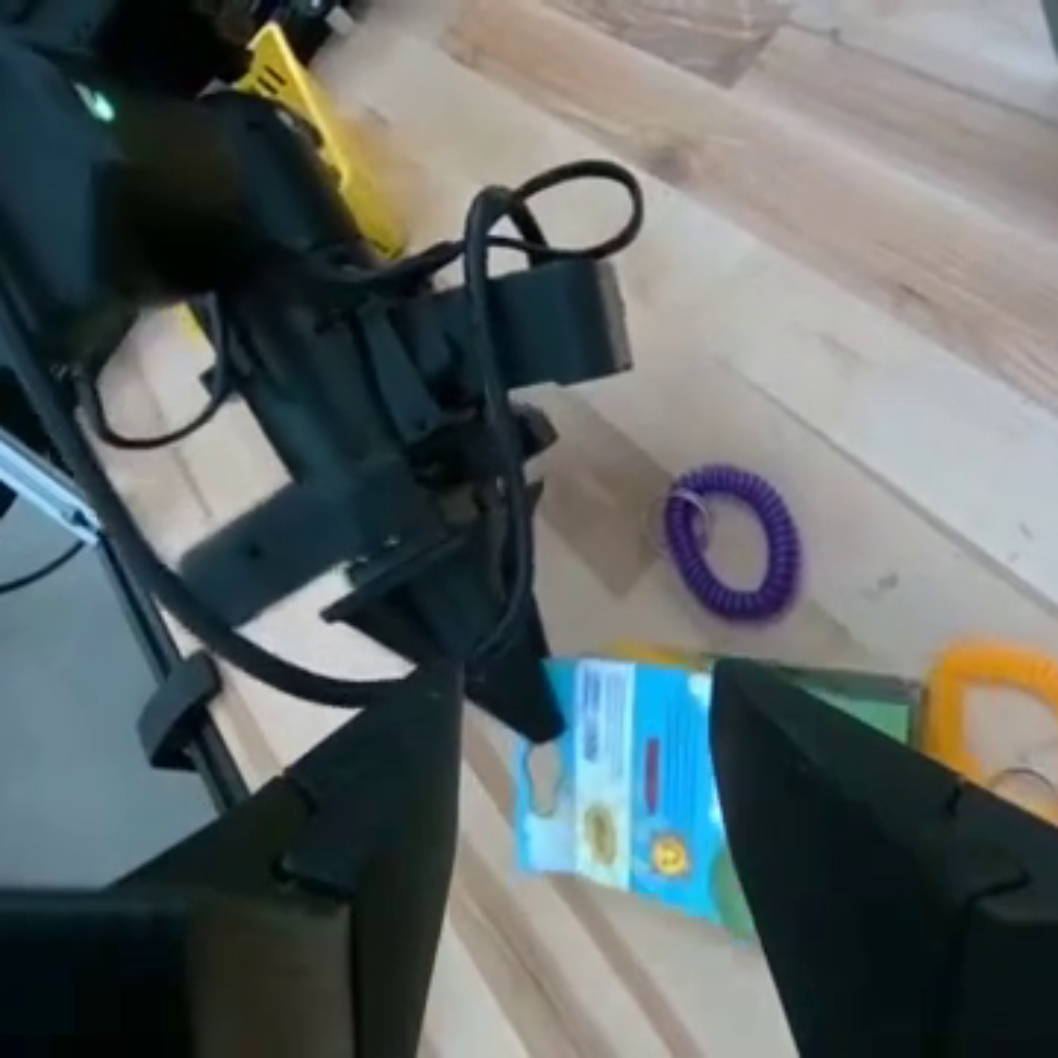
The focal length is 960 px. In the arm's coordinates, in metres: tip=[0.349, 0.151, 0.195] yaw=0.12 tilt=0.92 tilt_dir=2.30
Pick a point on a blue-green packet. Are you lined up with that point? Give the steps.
Blue-green packet: pixel (618, 792)
Where the gripper would land, going straight down: (980, 805)
Offset right in the picture ~ -0.091 m
Offset up in the picture ~ 0.005 m
Picture right, in the arm's axes = (cos(yaw), sin(yaw)) = (cos(0.12), sin(0.12)) = (0.993, 0.120)
Picture up, in the arm's axes = (-sin(yaw), cos(yaw)) = (-0.120, 0.993)
Move = offset right * picture right + offset up * picture up = -0.091 * (0.993, 0.120) + 0.005 * (-0.120, 0.993) = (-0.091, -0.006) m
Goal = tip + move = (0.349, 0.151) + (-0.091, -0.006) = (0.258, 0.145) m
Length of the move = sqrt((-0.091)**2 + (-0.006)**2) = 0.091 m
Lined up (within 0.02 m)? 0.091 >= 0.02, so no
